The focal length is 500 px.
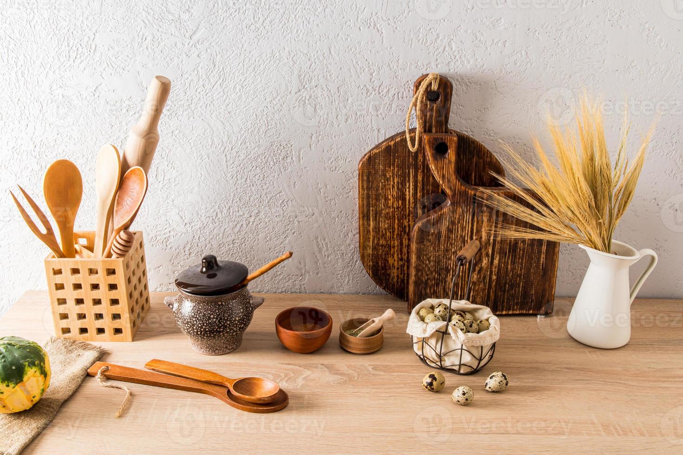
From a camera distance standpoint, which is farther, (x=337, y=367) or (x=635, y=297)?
(x=635, y=297)

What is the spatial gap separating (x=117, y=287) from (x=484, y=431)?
59 cm

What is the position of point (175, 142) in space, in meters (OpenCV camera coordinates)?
(-0.31, -0.16, 0.93)

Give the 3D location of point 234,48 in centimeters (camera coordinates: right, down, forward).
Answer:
(-19, -31, 88)

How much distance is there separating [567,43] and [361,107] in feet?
1.22

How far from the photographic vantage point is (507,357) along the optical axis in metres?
0.80

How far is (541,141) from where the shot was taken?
0.93 metres

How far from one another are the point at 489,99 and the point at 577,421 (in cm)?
55

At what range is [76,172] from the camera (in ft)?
2.70

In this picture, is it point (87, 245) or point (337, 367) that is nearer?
point (337, 367)

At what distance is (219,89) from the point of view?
2.96 ft

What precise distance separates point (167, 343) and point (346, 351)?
0.98 ft

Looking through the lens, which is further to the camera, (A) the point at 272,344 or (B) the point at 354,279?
(B) the point at 354,279

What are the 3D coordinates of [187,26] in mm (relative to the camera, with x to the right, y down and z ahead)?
(-267, -349, 873)

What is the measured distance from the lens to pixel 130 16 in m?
0.87

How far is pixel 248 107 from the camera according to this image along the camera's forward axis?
2.99ft

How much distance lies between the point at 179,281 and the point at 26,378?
225 millimetres

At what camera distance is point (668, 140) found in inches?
36.5

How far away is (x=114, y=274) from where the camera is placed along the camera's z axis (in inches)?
31.9

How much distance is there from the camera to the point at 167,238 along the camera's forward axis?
100 centimetres

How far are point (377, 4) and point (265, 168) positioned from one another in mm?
348
